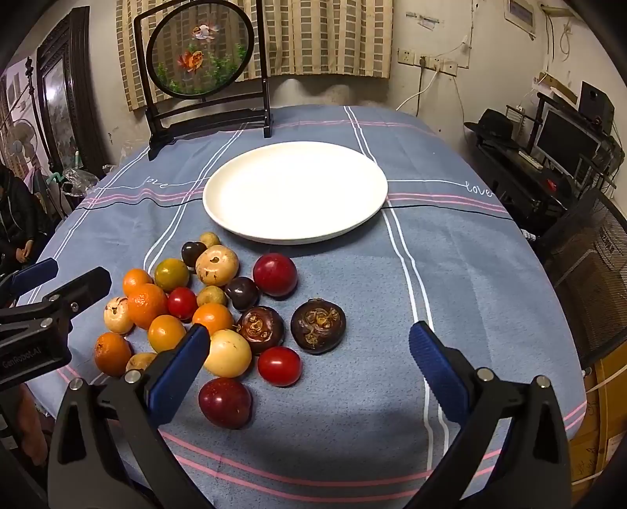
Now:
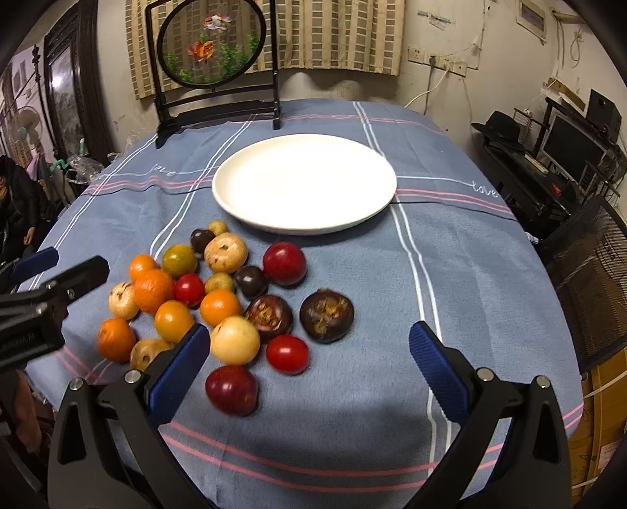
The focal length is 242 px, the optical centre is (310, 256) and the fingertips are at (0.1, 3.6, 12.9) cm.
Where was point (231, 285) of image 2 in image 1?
[222, 297]
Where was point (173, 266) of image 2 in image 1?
[165, 280]
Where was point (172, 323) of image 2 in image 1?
[165, 337]
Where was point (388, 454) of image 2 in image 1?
[383, 462]
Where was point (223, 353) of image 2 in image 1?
[215, 366]
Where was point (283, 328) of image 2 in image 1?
[275, 340]
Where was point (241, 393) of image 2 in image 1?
[233, 405]
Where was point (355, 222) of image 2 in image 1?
[346, 229]
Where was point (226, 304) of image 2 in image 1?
[217, 317]
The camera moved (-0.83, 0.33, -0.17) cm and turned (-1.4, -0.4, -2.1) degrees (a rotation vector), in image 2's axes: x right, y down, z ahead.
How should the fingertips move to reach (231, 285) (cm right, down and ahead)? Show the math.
Same point in image 1: (222, 297)
Lens distortion: small
With the camera's turn undone = (222, 297) rotated by (1.4, 0.4, 2.1) degrees = (223, 288)
Shift in x = 223 - 231 = -8 px, too small to triangulate
Estimated depth ≈ 21.6 cm
Right of the camera ≈ -7.4 cm
Down from the camera ≈ 2.7 cm
From the fingertips = (right, down, depth) - fingertips = (-7.4, 2.7, 21.6) - (0.1, 3.6, 12.9) = (-7.5, -0.9, 8.7) cm
Between the fingers? no
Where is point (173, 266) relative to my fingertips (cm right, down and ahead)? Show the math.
Same point in image 1: (165, 280)
Lens distortion: too large to triangulate
Estimated depth ≈ 21.2 cm
Right of the camera ≈ -13.6 cm
Down from the camera ≈ 1.0 cm
From the fingertips = (right, down, depth) - fingertips = (-13.6, 1.0, 21.2) - (0.1, 3.6, 12.9) = (-13.7, -2.6, 8.3) cm
Between the fingers? no
